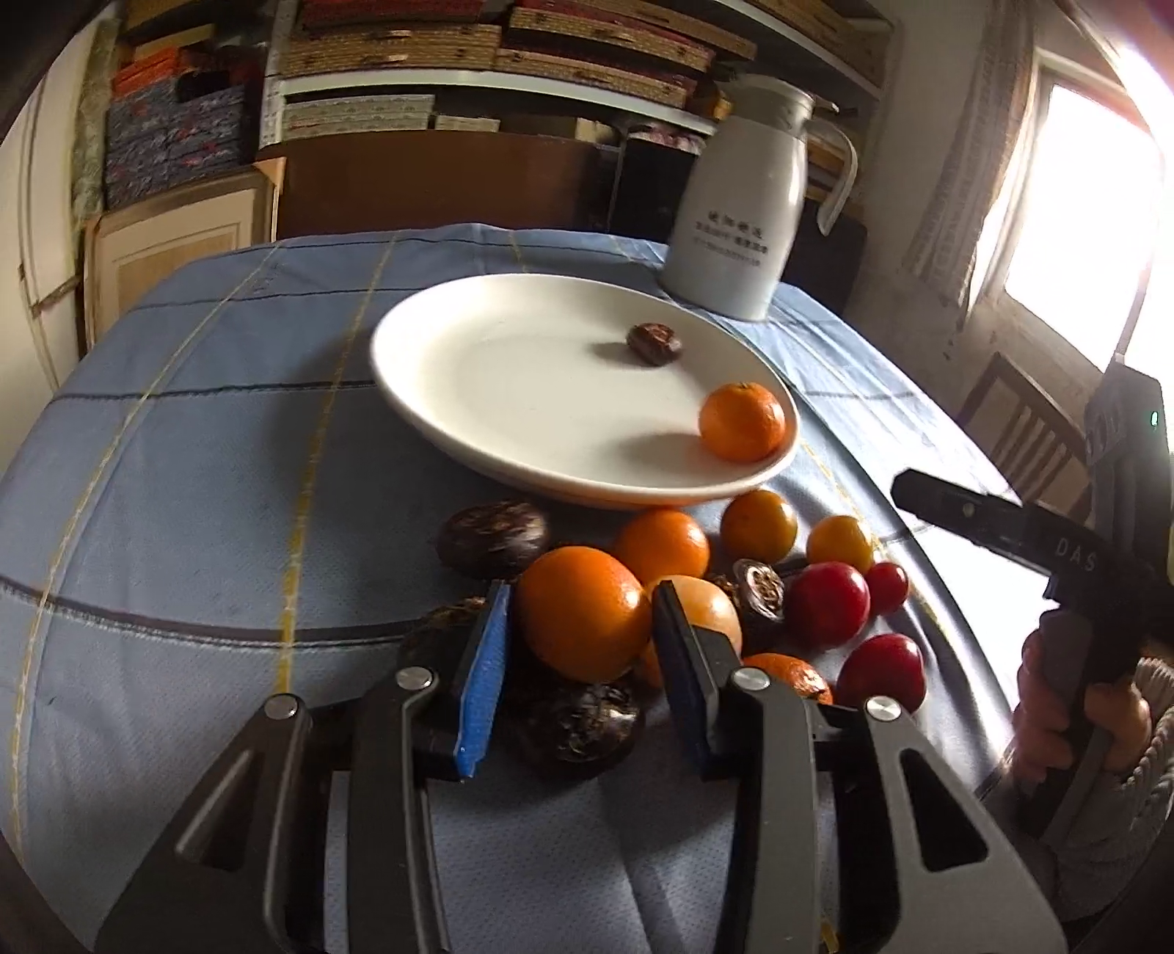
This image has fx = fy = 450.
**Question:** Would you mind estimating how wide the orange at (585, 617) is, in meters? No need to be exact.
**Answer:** 0.04 m.

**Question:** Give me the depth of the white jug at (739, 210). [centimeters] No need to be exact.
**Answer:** 39 cm.

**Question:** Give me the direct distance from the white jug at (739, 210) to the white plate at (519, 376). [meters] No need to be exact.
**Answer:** 0.33 m.

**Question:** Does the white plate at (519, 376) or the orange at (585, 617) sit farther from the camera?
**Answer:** The white plate.

